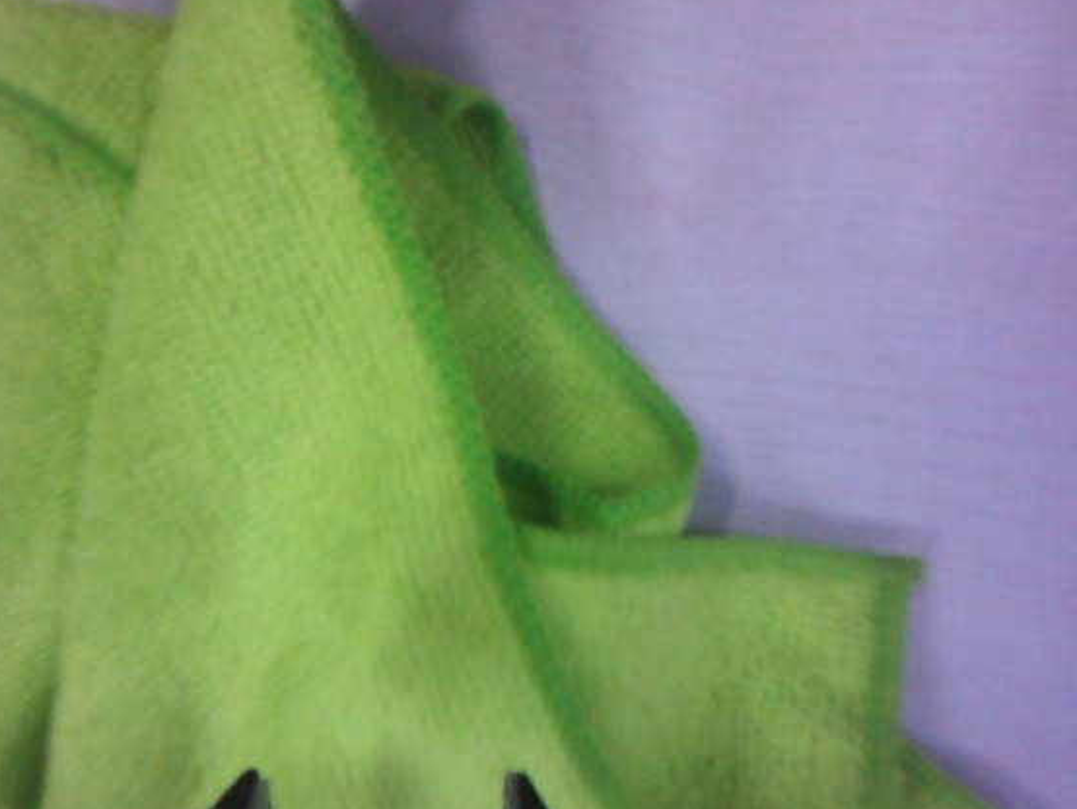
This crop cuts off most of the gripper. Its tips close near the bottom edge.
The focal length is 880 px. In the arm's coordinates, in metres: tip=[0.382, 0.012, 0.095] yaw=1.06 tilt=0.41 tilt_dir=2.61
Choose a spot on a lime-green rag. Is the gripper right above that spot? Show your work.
Lime-green rag: pixel (319, 545)
Where the gripper would land: (408, 651)
Error right in the picture ≈ -0.014 m
Error up in the picture ≈ 0.015 m
Picture right, in the arm's axes = (cos(yaw), sin(yaw)) = (cos(1.06), sin(1.06)) = (0.489, 0.872)
Picture up, in the arm's axes = (-sin(yaw), cos(yaw)) = (-0.872, 0.489)
Move = error right * picture right + error up * picture up = -0.014 * (0.489, 0.872) + 0.015 * (-0.872, 0.489) = (-0.020, -0.005) m
Goal = tip + move = (0.382, 0.012) + (-0.020, -0.005) = (0.362, 0.007) m
Distance to move = sqrt((-0.020)^2 + (-0.005)^2) = 0.021 m
Lined up (within 0.02 m)? 0.021 >= 0.02, so no
